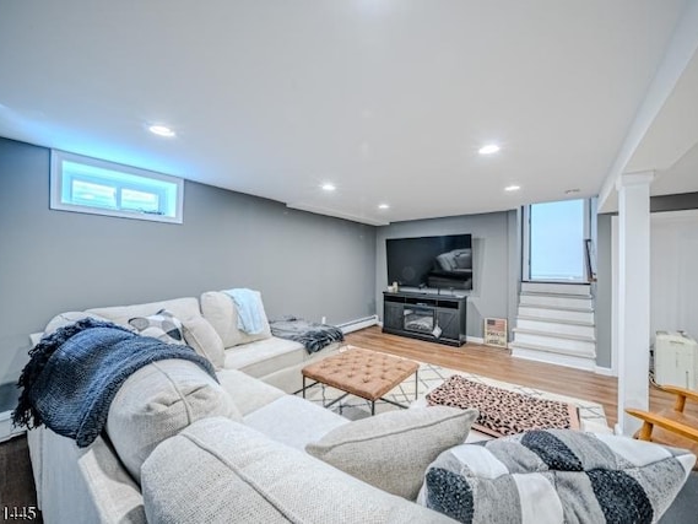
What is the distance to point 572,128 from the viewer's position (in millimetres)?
1766

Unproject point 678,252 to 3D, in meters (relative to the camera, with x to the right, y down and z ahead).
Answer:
(4.06, -0.12, 3.26)

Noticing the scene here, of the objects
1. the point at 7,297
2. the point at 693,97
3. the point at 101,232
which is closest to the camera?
the point at 693,97

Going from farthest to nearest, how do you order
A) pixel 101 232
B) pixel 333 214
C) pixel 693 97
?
pixel 333 214 → pixel 101 232 → pixel 693 97

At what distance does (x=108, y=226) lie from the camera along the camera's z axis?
2.70 meters

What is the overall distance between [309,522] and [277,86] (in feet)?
5.55

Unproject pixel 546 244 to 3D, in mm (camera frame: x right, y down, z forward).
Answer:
(3834, -329, 5267)

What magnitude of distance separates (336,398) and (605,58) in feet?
9.83

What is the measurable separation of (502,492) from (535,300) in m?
4.77

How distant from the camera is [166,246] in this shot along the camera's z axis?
3.05 metres

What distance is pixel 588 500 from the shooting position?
18.8 inches

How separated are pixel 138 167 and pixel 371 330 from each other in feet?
14.3

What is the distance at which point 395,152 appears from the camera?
2.29 m

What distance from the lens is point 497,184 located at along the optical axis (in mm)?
3063

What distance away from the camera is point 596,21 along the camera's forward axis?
994 mm

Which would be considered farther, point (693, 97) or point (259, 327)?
point (259, 327)

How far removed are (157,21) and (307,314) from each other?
3914mm

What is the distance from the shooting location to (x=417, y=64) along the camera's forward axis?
127 centimetres

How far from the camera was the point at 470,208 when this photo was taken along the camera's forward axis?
4327 mm

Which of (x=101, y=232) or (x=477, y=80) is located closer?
(x=477, y=80)

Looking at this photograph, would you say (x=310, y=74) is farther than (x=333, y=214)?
No

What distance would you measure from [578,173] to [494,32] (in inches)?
89.0

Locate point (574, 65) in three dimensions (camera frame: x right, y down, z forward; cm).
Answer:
(102, -88, 122)
